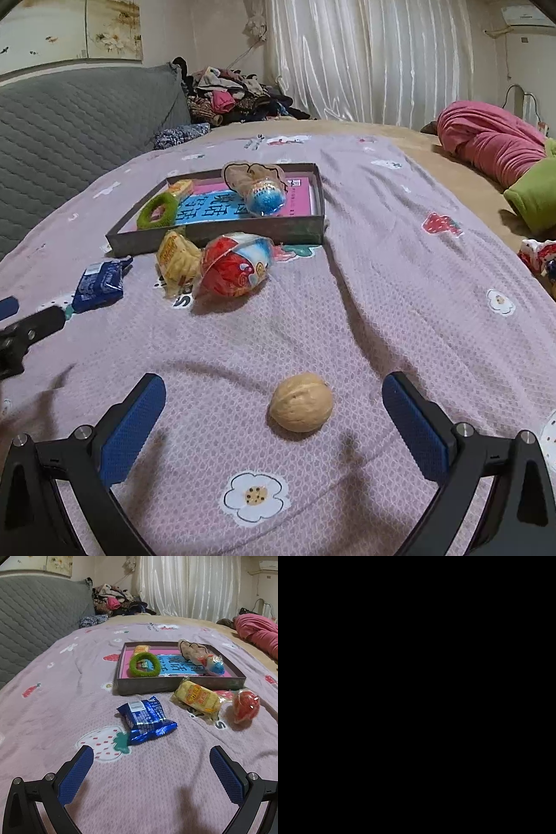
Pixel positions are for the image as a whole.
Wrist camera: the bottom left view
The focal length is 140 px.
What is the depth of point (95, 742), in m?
0.17
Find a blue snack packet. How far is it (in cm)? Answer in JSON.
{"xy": [146, 719], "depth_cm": 18.6}
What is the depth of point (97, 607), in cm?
128.8
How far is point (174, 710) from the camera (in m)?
0.23
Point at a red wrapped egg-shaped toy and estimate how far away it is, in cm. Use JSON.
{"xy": [246, 706], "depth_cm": 18.1}
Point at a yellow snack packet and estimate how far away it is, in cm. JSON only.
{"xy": [200, 698], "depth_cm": 22.2}
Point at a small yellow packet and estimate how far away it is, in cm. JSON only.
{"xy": [141, 648], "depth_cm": 37.8}
